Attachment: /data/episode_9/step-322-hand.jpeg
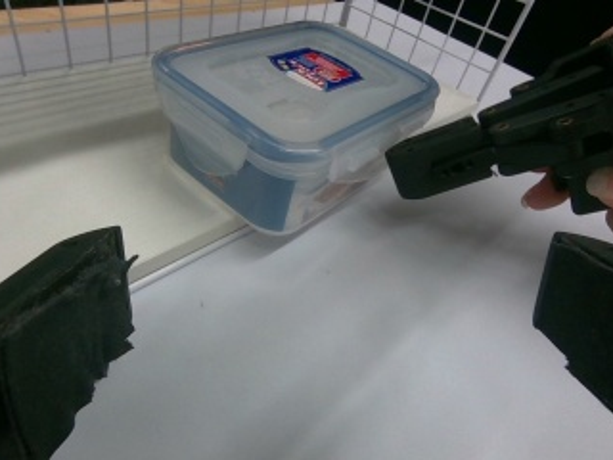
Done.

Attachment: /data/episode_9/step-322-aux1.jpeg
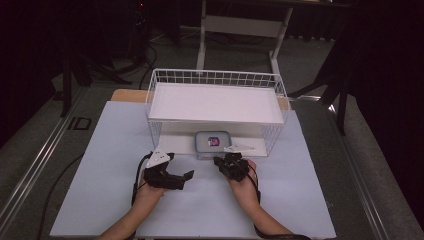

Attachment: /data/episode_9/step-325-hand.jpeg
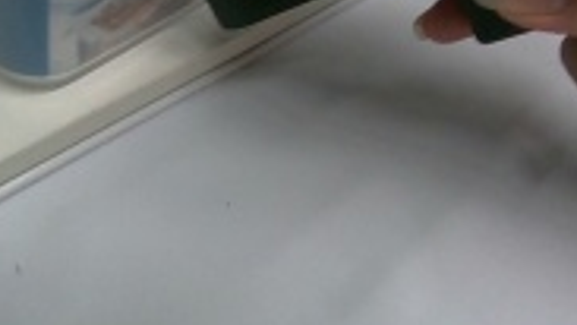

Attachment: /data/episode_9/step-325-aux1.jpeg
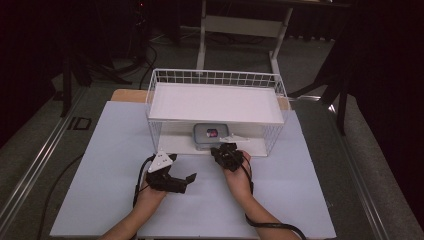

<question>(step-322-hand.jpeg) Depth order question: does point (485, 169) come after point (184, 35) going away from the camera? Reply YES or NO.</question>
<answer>NO</answer>
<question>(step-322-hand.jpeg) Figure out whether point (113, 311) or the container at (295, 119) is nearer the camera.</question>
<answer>point (113, 311)</answer>
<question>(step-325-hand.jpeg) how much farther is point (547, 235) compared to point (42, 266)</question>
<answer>5.1 cm</answer>
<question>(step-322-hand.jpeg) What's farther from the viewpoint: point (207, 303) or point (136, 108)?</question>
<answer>point (136, 108)</answer>
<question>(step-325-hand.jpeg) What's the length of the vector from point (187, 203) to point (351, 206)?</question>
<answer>4.9 cm</answer>
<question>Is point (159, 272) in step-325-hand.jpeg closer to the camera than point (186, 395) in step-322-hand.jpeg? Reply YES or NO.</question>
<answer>NO</answer>
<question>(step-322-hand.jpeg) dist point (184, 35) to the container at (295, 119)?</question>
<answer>21.5 cm</answer>
